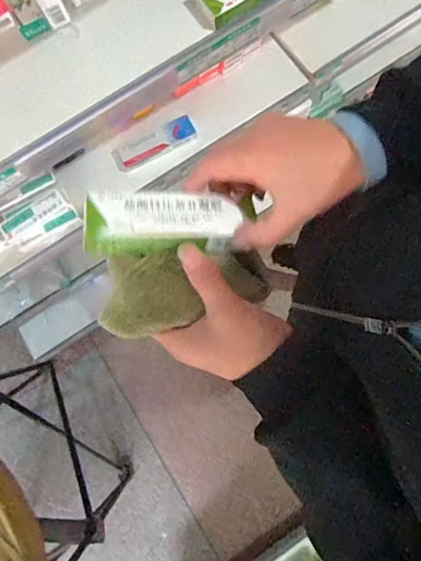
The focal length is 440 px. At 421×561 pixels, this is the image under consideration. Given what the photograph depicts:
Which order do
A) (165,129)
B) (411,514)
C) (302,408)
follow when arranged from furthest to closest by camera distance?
(165,129), (302,408), (411,514)

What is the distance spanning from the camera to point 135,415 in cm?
135.2

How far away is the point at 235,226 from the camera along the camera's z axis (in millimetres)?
354

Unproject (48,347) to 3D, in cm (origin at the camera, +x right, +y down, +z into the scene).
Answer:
(-45.8, 17.6, 130.5)

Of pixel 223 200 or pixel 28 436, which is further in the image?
pixel 28 436

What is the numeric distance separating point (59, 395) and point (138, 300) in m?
1.081

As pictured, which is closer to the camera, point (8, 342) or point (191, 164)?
point (191, 164)

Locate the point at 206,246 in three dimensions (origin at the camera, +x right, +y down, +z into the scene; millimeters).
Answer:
(-3, -31, 363)

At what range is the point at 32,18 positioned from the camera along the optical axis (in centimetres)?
45.2

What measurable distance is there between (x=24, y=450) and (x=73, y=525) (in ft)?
1.329

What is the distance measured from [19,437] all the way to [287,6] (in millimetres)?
1311

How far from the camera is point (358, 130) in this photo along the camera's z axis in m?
0.306

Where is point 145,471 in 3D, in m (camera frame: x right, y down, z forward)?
(-0.178, 0.514, 1.331)

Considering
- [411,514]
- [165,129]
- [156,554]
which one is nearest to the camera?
[411,514]

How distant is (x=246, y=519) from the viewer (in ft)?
4.310

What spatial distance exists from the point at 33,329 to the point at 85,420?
0.965ft

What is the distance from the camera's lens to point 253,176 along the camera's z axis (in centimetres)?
32.5

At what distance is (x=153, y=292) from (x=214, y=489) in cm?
114.7

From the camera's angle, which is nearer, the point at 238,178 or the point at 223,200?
the point at 238,178

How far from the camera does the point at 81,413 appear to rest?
131.9cm

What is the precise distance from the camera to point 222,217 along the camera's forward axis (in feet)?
1.169

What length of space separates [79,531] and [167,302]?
860mm

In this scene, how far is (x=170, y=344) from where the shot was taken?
34.9 cm
